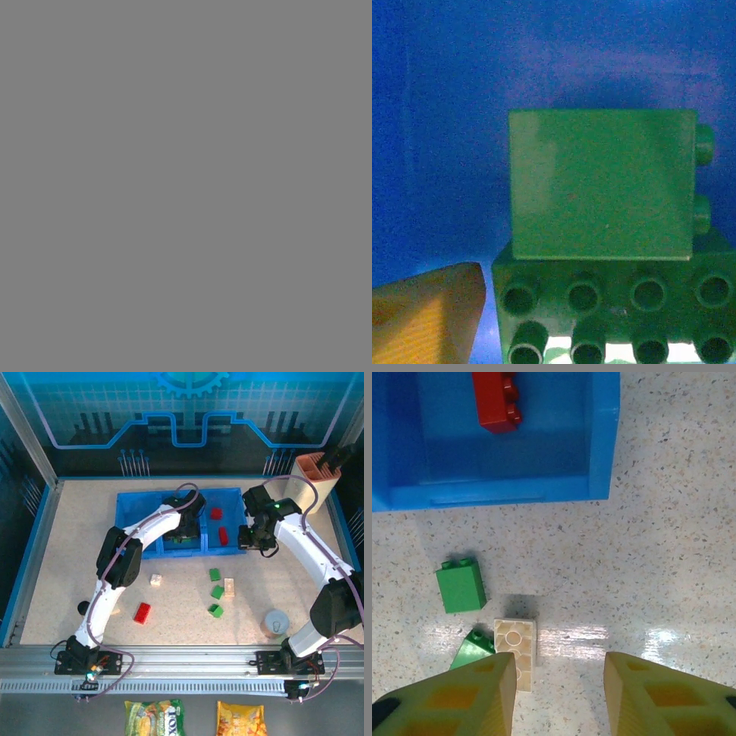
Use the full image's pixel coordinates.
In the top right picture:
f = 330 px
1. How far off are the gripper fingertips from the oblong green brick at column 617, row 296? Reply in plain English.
Roughly 1.2 centimetres.
